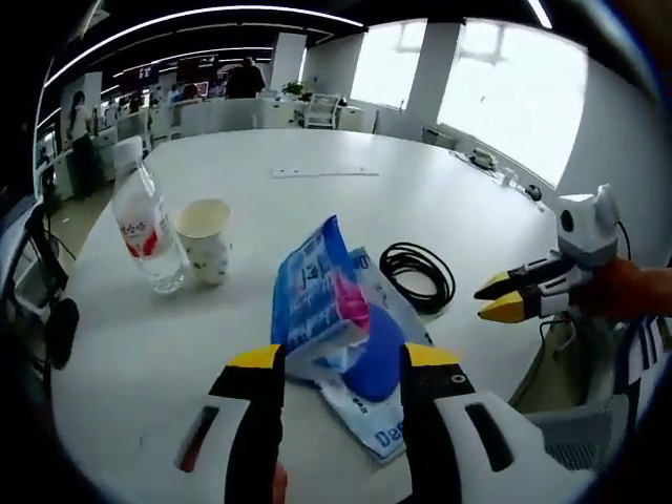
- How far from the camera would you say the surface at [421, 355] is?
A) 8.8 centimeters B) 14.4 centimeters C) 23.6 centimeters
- A
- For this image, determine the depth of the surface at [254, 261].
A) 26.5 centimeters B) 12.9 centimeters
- A
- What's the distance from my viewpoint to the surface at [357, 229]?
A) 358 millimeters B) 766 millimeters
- A
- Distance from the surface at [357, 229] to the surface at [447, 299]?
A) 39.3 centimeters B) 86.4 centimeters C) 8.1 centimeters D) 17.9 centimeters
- D
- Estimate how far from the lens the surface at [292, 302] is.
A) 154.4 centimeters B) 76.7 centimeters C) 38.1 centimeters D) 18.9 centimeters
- D
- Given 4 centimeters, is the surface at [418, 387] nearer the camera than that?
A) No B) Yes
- A
